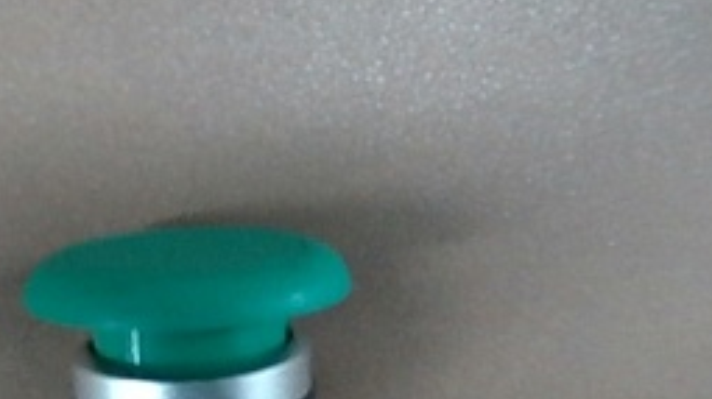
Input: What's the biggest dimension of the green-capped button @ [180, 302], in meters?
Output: Roughly 0.037 m.
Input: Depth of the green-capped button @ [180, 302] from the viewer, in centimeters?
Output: Roughly 12.4 cm from the viewpoint.
